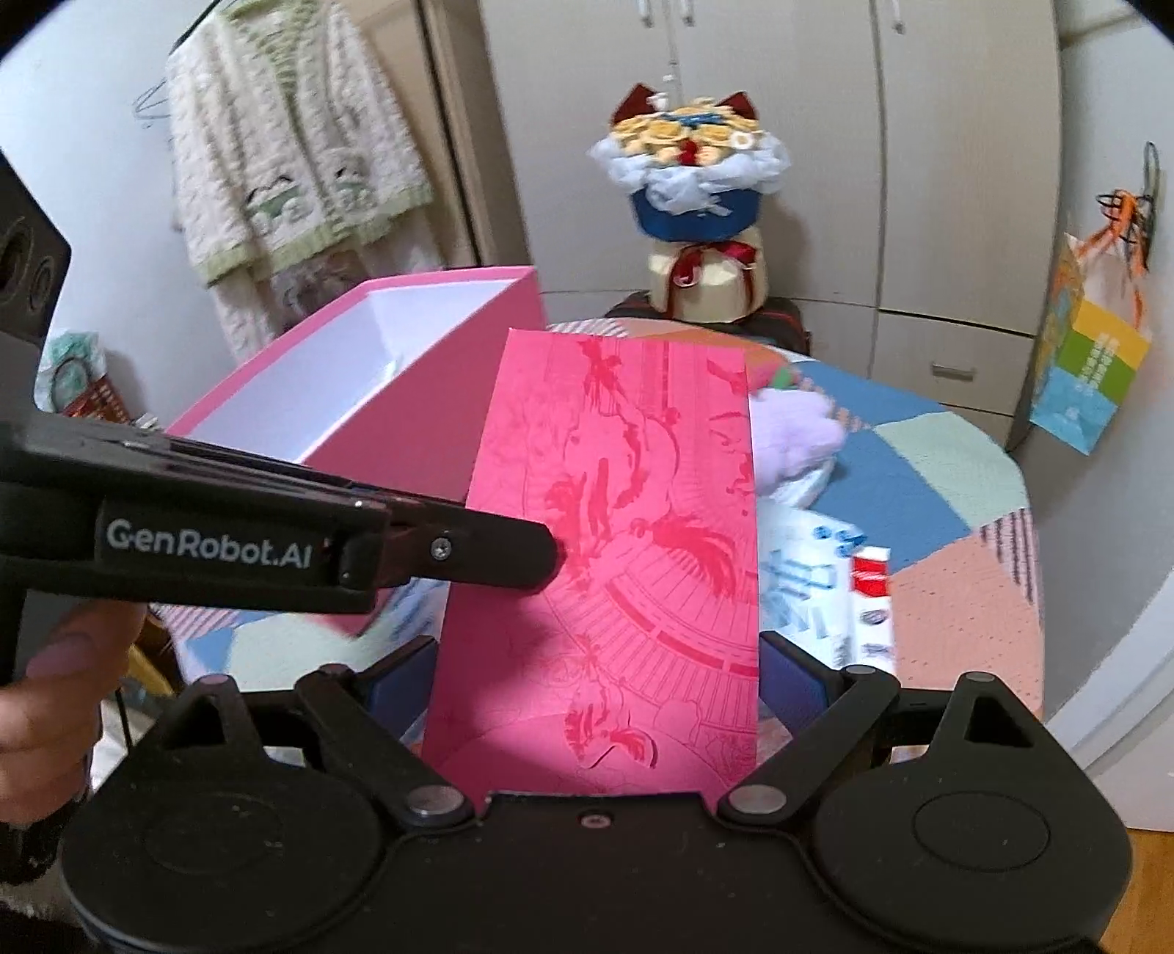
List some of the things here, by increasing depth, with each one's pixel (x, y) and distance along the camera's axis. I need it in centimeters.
1. colorful paper bag: [635, 671]; 13.0 cm
2. pink open box: [390, 384]; 29.0 cm
3. purple plush toy: [793, 432]; 31.4 cm
4. flower bouquet: [700, 170]; 61.1 cm

